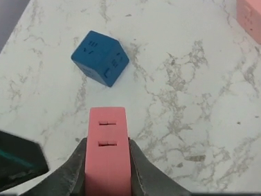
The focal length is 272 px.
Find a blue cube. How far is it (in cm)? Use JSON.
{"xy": [100, 59], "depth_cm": 40.8}
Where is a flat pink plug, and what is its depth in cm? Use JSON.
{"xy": [108, 190], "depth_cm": 9.2}
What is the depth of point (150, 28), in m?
0.472
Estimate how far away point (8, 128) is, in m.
0.503
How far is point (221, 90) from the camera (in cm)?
37.4
